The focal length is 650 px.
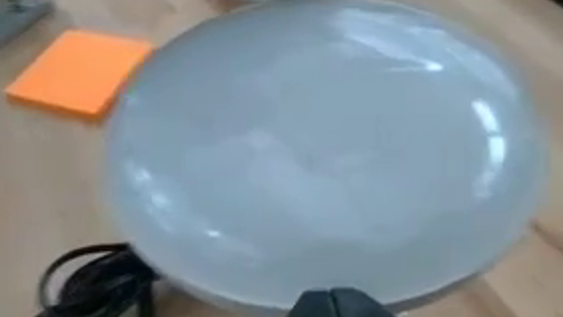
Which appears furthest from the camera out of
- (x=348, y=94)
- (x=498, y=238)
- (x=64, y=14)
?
(x=64, y=14)

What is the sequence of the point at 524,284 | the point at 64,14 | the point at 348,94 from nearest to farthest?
the point at 348,94, the point at 524,284, the point at 64,14

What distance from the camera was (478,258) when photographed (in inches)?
5.01

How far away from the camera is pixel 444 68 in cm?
16.0

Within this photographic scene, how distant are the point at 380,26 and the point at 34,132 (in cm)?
29.8

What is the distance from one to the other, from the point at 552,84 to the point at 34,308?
31.7 cm

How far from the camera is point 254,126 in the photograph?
0.152m

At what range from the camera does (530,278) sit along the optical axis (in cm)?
29.8

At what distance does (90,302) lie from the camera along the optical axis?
0.978 ft

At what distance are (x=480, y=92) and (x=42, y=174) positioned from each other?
0.960 feet

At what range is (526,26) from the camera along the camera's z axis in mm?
436

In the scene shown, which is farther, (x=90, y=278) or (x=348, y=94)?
(x=90, y=278)

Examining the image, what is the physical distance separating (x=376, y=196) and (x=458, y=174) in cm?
1.9

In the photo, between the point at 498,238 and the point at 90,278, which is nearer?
the point at 498,238

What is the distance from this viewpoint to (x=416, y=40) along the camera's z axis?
166mm

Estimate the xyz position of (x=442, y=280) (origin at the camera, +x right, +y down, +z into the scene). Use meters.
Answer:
(0.031, 0.024, 0.124)

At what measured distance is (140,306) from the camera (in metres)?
0.303

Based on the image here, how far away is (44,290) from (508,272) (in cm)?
22.5

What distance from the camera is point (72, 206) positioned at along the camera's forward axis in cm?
35.8

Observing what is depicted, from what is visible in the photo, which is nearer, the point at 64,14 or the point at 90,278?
the point at 90,278

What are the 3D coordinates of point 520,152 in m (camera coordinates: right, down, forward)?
(0.052, -0.001, 0.143)

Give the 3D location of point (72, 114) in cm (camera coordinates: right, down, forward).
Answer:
(-13.2, -2.7, 41.2)

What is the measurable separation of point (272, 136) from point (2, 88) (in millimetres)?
350
